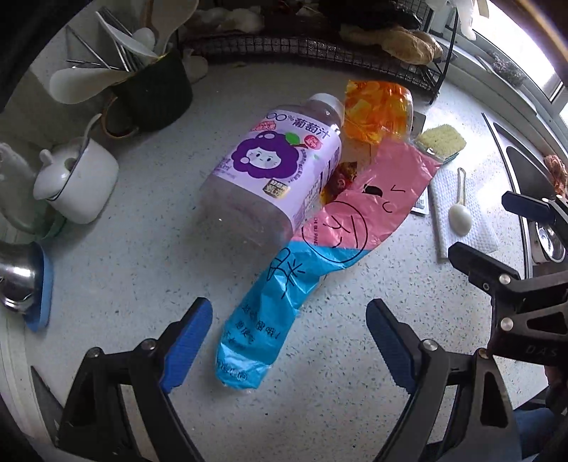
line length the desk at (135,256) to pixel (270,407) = 17 cm
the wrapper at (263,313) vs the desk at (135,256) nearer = the wrapper
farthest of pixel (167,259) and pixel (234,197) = pixel (167,259)
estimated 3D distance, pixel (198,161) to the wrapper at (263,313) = 15 cm
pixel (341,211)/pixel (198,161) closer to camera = pixel (341,211)
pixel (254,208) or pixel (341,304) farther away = pixel (341,304)
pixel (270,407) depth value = 12 cm
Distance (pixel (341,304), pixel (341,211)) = 6 cm
